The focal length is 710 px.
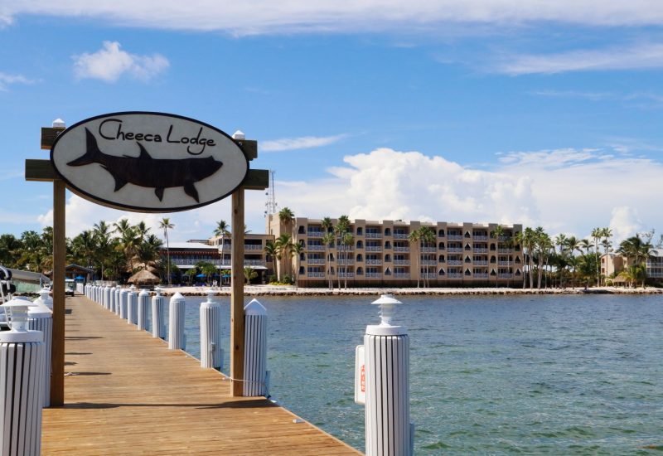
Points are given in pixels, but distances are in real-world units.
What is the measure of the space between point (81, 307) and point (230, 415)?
118 ft

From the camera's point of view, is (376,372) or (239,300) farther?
(239,300)

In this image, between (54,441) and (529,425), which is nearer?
(54,441)

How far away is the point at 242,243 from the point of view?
1096 centimetres

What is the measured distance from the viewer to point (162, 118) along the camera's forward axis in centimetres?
1048

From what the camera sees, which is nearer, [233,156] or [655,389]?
[233,156]

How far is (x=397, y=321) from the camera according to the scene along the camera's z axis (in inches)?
2135

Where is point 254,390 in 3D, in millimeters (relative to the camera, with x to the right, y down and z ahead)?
(-1199, 2508, 10922)

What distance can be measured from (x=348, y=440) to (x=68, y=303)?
39.4 metres

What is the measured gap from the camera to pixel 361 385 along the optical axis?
755 centimetres

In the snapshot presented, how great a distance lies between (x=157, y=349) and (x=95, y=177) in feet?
29.5

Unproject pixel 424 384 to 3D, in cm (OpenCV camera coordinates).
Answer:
(288, 482, 2178)

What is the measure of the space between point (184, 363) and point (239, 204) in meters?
5.77

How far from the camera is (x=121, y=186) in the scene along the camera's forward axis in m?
10.3

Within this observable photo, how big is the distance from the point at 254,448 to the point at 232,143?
15.8ft

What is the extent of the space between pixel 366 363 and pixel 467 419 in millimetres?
10360

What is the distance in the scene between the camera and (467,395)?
19.9 m

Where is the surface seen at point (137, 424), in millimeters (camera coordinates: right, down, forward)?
(-2485, 2517, 9062)

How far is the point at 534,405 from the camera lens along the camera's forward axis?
733 inches

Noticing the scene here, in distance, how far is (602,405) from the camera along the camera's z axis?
62.6 feet

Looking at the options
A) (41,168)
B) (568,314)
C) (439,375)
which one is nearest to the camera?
(41,168)

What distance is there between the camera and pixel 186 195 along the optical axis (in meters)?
10.5

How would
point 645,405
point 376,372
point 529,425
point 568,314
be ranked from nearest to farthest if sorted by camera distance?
point 376,372
point 529,425
point 645,405
point 568,314
